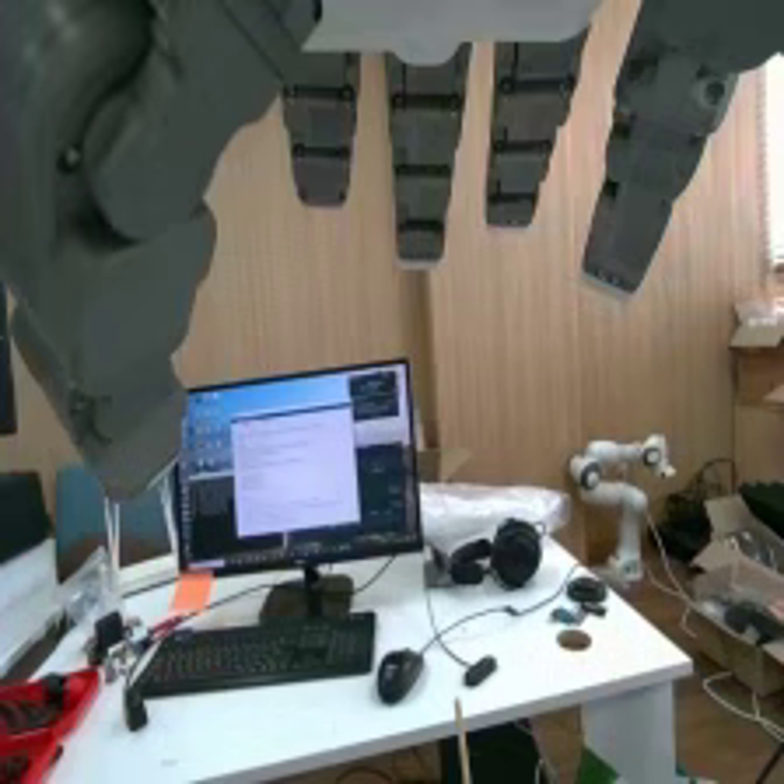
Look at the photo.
which way does the mouse move in the image to get to the monitor, up or down?
=> Up.
To get to the monitor, does the keyboard at (302, 649) need to travel up or down in the frame?
=> Up.
